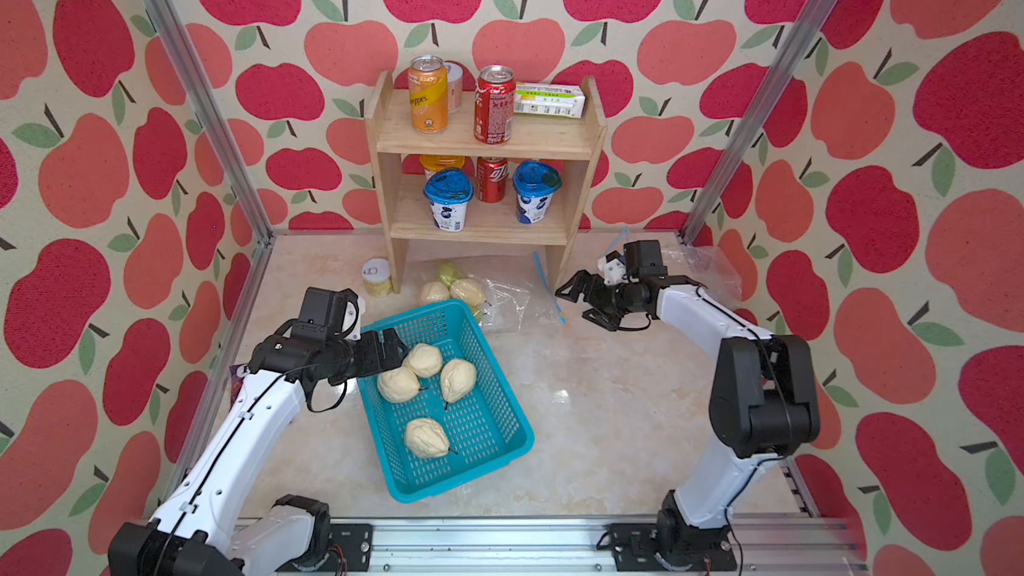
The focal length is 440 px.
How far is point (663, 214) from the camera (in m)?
1.233
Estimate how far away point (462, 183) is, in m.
0.886
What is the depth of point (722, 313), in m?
0.598
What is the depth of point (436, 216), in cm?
91.5
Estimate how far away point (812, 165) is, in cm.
84.4
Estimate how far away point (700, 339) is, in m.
0.603
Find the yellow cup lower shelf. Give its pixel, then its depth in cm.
(431, 164), 93.2 cm
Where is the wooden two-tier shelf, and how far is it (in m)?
(493, 225), 0.955 m
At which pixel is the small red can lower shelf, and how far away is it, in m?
(490, 174), 0.922 m
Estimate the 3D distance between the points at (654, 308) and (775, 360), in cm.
18.7
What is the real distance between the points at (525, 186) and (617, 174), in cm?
39.1
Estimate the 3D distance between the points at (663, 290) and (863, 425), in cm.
41.8
